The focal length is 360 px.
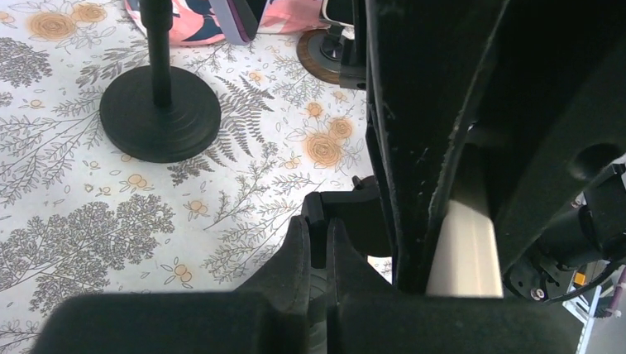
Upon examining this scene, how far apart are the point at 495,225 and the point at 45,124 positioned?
38.5 cm

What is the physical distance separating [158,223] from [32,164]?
4.61 inches

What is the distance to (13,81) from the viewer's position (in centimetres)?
34.3

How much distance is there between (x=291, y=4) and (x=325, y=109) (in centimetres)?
14.8

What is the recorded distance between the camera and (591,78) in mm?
59

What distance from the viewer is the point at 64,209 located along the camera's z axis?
0.305 meters

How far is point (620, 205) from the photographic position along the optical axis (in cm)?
32.3

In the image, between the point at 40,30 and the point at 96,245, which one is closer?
the point at 96,245

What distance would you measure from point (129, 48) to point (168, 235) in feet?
0.722

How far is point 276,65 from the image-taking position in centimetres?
44.7

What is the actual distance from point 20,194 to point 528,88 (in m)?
0.368

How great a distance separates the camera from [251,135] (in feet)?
1.284

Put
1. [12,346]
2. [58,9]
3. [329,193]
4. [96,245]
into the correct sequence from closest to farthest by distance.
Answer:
[329,193] < [12,346] < [96,245] < [58,9]

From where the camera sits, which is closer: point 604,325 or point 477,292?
point 477,292

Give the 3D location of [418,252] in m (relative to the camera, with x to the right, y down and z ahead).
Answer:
(0.029, 0.021, 0.097)

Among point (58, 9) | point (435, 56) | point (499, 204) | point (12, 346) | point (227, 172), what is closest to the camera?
point (435, 56)

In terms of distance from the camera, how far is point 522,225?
0.087 metres

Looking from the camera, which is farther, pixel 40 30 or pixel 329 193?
pixel 40 30

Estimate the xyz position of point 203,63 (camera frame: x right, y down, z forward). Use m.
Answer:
(-0.127, -0.131, 0.417)

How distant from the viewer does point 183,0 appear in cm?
41.7

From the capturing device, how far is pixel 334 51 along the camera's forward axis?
1.544ft

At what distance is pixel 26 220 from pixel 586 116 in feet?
1.202

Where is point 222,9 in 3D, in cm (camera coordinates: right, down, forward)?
(-5.6, -10.4, 22.3)
